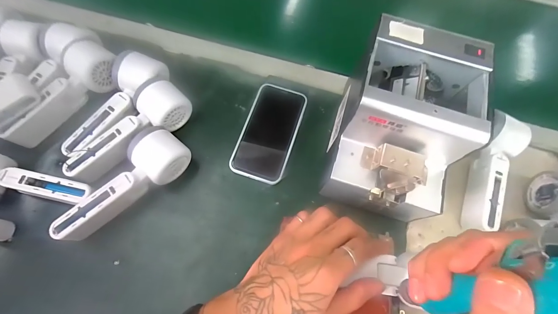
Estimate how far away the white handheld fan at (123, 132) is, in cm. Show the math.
Edge pixels: (63, 172), (185, 96)
Real span parallel to the image plane ≈ 18.9 cm
Apparent span = sqrt((185 - 63)^2 + (172 - 96)^2) = 144 px
Focal length ≈ 270 px
Distance from the camera = focal length * real span / apparent span = 270 * 18.9 / 144 = 35.4 cm
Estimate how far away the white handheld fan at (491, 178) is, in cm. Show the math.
Edge pixels: (509, 115), (467, 229)
Real span parallel to the image plane ≈ 16.0 cm
Apparent span = sqrt((509 - 467)^2 + (229 - 115)^2) = 121 px
Distance from the camera = focal length * real span / apparent span = 270 * 16.0 / 121 = 35.7 cm
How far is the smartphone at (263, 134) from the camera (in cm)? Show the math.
Edge pixels: (283, 87), (253, 179)
Real span parallel to the image plane ≈ 13.6 cm
Apparent span = sqrt((283 - 253)^2 + (179 - 87)^2) = 97 px
Distance from the camera = focal length * real span / apparent span = 270 * 13.6 / 97 = 37.9 cm
